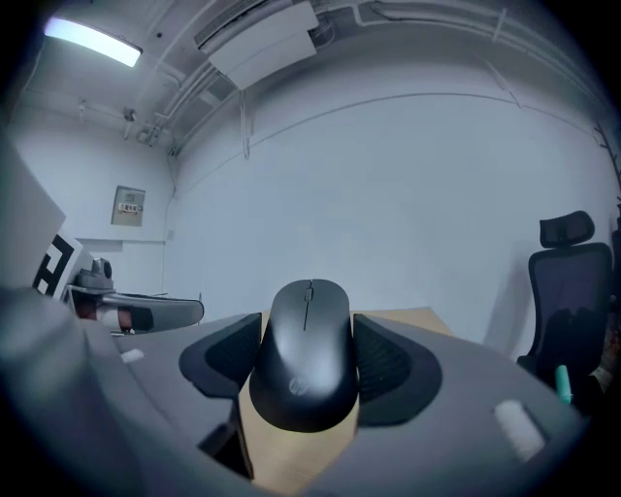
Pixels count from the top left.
the spot at pixel (180, 287) vs the spot at pixel (391, 149) nearer - the spot at pixel (391, 149)
the spot at pixel (408, 141) depth from viewpoint - 65 cm
larger camera distance the spot at pixel (321, 249) or the spot at pixel (195, 178) - the spot at pixel (195, 178)
3D distance between the spot at pixel (389, 301) and the spot at pixel (321, 249) - 46 cm
distance from the spot at pixel (408, 141) to the spot at pixel (180, 287) - 256 cm
distance from camera to the spot at pixel (389, 301) - 68 cm
